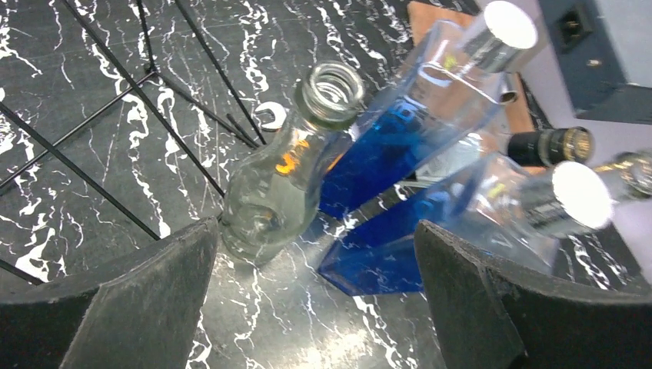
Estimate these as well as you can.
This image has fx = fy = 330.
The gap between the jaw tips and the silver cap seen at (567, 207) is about 11.4 cm.
